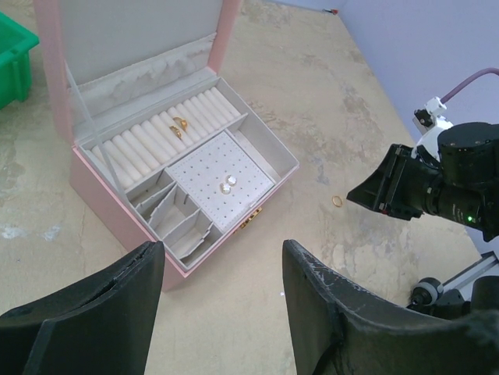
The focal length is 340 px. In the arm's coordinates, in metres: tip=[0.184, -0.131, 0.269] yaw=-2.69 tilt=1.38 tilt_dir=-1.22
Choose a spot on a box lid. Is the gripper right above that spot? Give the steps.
Box lid: at (100, 34)
Spot straight below the gripper: (123, 327)
Gap right in the picture ≈ -0.083 m
Gap up in the picture ≈ 0.205 m
Picture right, in the arm's axes = (cos(yaw), sin(yaw)) = (cos(-2.69), sin(-2.69)) = (-0.900, -0.436)
Picture up, in the arm's axes = (-sin(yaw), cos(yaw)) = (0.436, -0.900)
Move = gap right · picture right + gap up · picture up = -0.083 · (-0.900, -0.436) + 0.205 · (0.436, -0.900) = (0.164, -0.148) m
New position = tip + move = (0.184, -0.131) + (0.164, -0.148) = (0.348, -0.279) m
Length of the move = √(0.164² + (-0.148)²) = 0.221 m
Lined up (within 0.02 m)? 0.221 ≥ 0.02, so no
